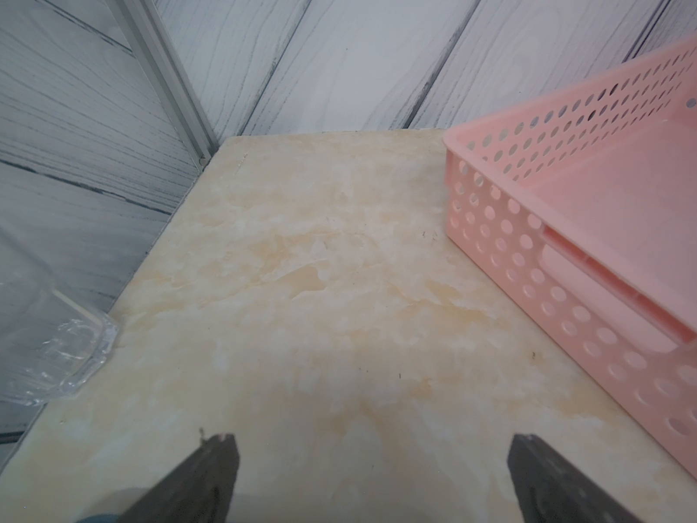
from the fingertips, is the cup at (x=18, y=312) under 100 mm away
Return a boolean.
=> false
Could you tell me the side and height adjustment to line the gripper up with the basket at (x=525, y=253) in mm?
=> right: 98 mm; up: 17 mm
Distance from the jaw tips to the basket at (x=525, y=253) along the approach axis in mm?
=> 94 mm
